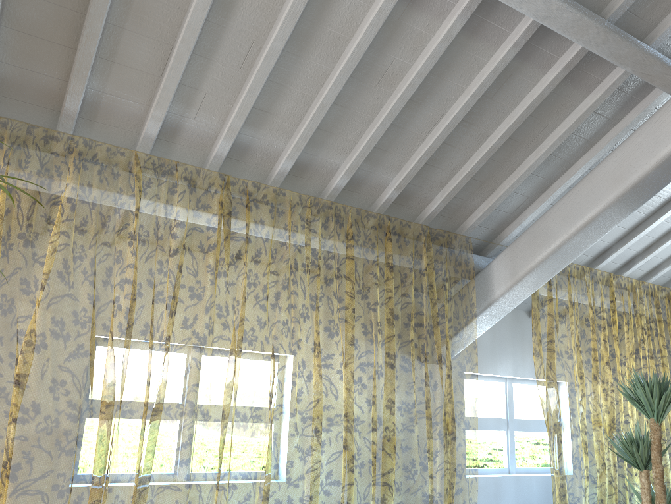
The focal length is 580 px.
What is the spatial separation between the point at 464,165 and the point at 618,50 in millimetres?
1221

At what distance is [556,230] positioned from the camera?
4198 mm

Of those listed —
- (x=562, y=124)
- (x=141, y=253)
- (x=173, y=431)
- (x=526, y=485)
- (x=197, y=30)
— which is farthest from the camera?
(x=141, y=253)

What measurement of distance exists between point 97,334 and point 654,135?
7.59m

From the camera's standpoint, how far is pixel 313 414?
11.8 m

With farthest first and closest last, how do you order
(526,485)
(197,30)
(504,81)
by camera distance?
(526,485)
(504,81)
(197,30)

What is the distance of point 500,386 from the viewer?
5.90 meters

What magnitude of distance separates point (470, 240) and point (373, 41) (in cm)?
722

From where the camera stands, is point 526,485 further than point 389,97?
Yes

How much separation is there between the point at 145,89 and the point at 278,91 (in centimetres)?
73

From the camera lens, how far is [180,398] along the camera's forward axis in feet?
28.0

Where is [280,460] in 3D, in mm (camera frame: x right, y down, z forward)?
(-788, 3009, 8421)

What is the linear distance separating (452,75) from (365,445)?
21.4 feet

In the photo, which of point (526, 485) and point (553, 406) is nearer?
point (526, 485)

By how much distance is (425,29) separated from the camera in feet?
10.6

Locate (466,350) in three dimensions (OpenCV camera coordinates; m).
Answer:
(2.21, 1.66, 9.83)

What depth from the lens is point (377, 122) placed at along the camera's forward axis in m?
3.63

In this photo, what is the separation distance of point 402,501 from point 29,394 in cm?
551

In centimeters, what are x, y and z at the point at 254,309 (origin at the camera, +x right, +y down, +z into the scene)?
(-127, 91, 917)

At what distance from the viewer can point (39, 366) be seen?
26.9 ft

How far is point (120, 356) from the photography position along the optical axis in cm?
853

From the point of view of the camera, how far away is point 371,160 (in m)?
3.94

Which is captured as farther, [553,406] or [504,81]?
[553,406]
